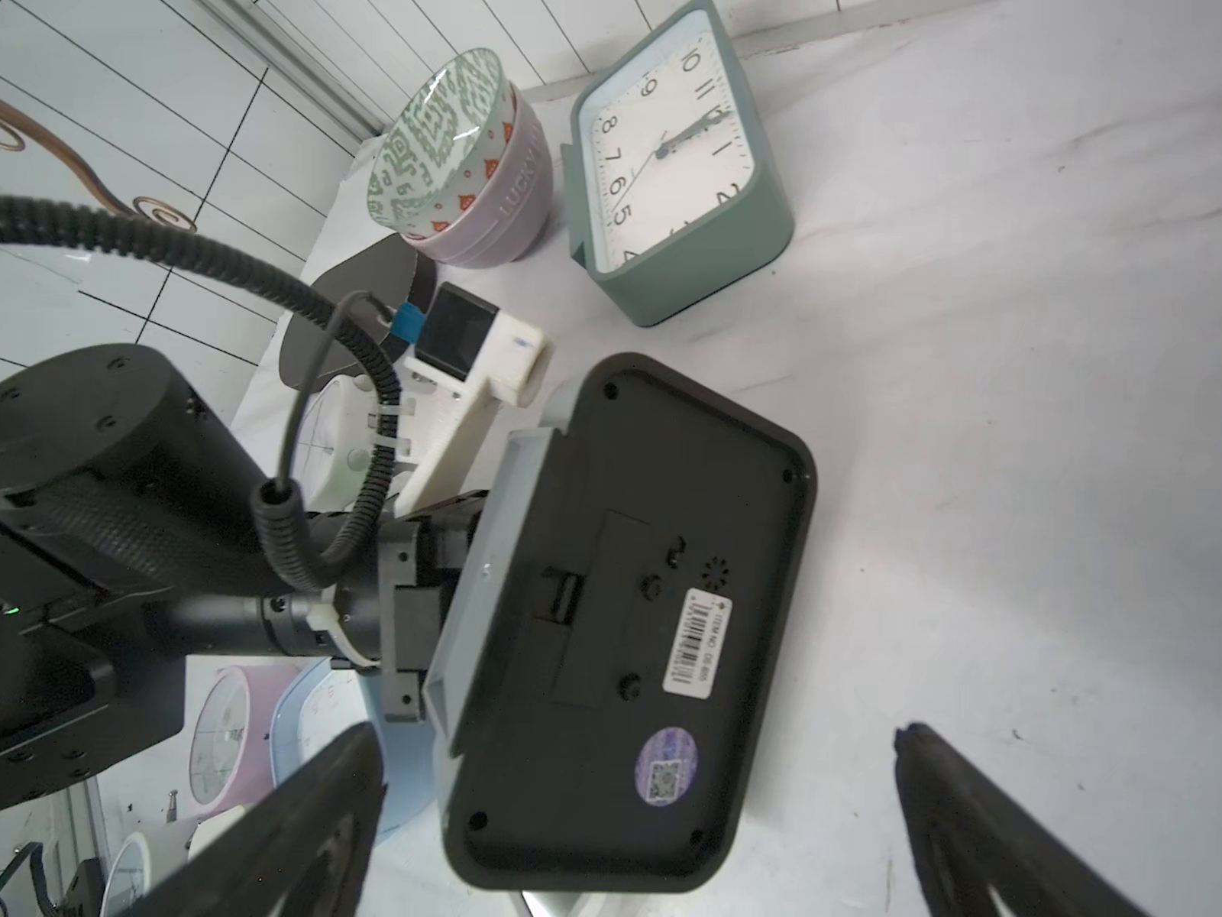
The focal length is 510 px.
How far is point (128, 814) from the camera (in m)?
0.44
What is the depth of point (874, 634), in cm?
18.4
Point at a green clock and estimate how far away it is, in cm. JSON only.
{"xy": [681, 221], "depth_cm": 24.6}
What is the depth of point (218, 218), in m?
0.58
